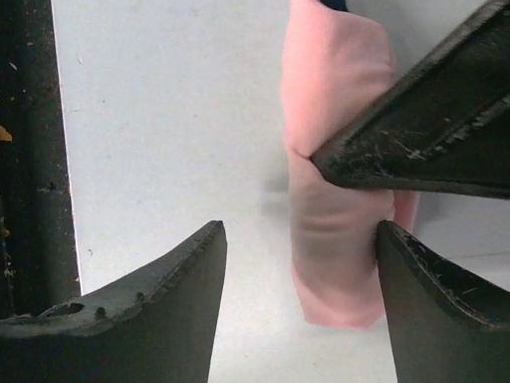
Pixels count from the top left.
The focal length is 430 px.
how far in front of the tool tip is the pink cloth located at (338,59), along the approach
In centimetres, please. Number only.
3.7
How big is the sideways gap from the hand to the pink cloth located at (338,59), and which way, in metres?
0.012 right
